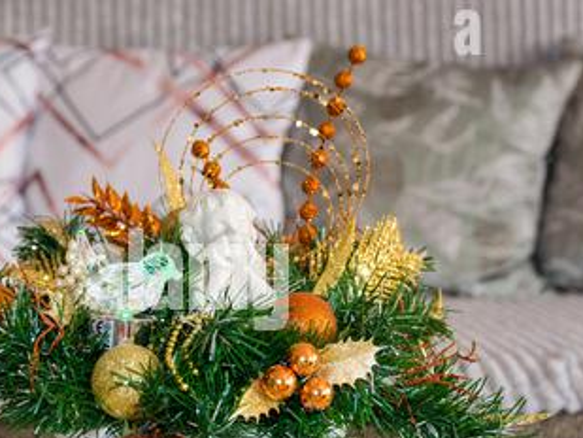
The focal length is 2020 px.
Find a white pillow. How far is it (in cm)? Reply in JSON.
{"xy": [140, 112], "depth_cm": 284.4}
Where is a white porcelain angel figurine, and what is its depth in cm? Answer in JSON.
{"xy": [225, 252], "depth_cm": 143.4}
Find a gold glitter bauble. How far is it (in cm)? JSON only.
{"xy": [121, 378], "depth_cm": 140.3}
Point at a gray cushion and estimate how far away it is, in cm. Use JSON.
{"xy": [455, 161], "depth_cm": 283.9}
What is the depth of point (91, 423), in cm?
143.6
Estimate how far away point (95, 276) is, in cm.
144.9
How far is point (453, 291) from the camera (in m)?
2.869
